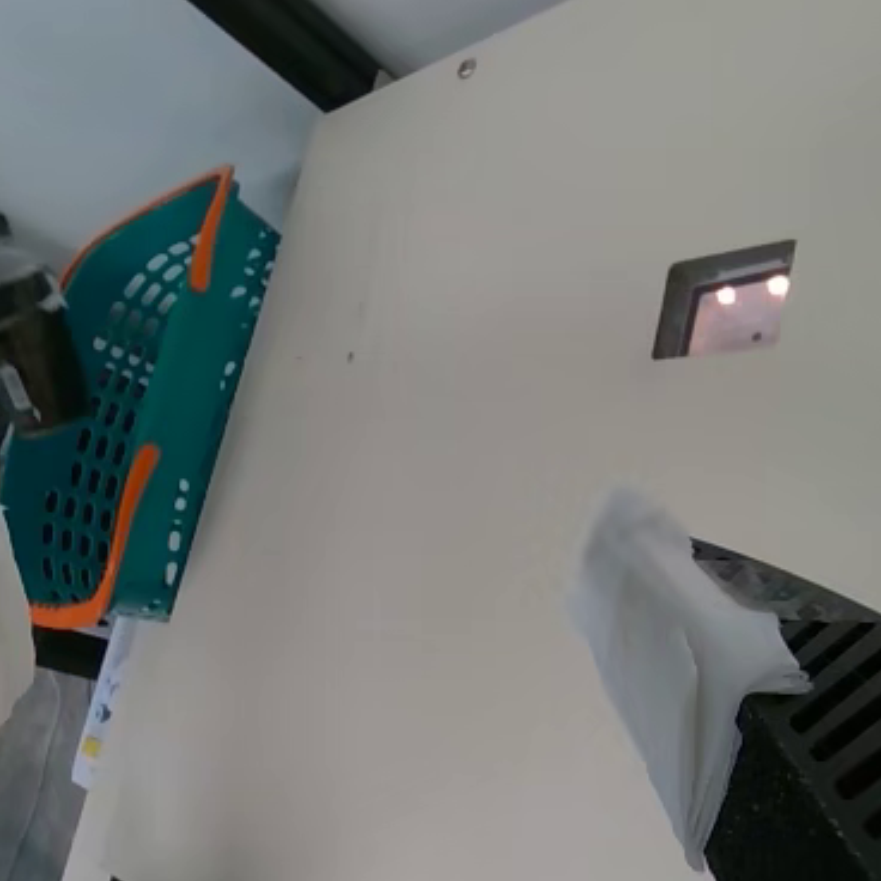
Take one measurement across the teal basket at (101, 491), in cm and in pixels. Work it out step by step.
Physical span ≈ 38.7 cm
Edges: (62, 628), (190, 184)
Span in the image = √((190 − 62)² + (628 − 184)²) = 462 px
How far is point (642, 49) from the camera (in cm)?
50.7
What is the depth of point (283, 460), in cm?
64.8
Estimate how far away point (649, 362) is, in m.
0.448
